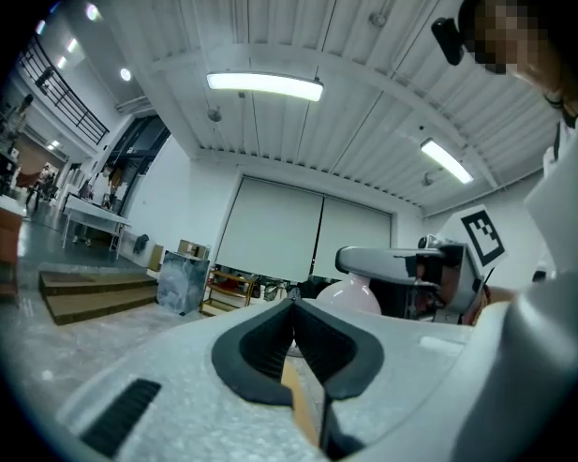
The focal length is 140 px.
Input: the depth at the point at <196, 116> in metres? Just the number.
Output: 1.71
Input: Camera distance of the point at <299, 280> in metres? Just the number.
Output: 2.51
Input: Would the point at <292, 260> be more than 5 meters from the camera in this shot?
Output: Nope
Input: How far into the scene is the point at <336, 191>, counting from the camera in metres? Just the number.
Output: 2.68
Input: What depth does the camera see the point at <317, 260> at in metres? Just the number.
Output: 2.61
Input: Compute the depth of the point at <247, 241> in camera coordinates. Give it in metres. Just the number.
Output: 2.54
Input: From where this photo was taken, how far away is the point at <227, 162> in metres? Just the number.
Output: 2.62
